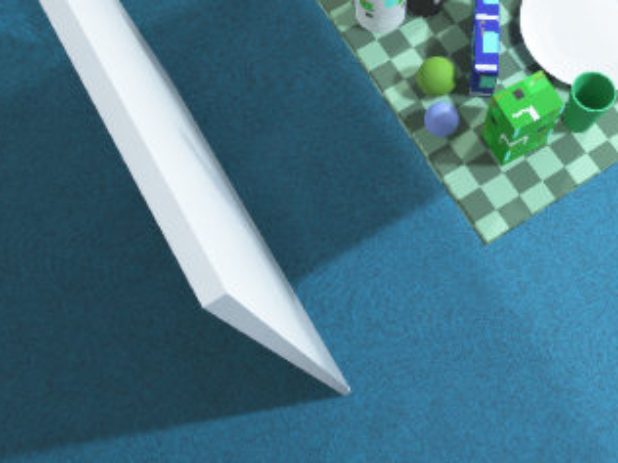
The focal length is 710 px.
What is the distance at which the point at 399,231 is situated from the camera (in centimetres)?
199.4

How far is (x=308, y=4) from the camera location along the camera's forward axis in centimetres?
222.4

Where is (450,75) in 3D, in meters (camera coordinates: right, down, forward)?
(0.227, -0.252, 1.111)

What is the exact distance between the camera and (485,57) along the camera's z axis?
1075mm

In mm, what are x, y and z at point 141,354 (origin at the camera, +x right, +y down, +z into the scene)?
(-426, 315, 1996)

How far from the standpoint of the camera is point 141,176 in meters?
0.581

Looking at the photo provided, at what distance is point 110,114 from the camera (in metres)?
0.599

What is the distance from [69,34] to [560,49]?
2.756ft

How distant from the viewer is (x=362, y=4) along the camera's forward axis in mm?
1146

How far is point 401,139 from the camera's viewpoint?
6.777 feet

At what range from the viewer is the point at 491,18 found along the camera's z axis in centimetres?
109.2

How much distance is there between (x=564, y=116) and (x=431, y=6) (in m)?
0.296
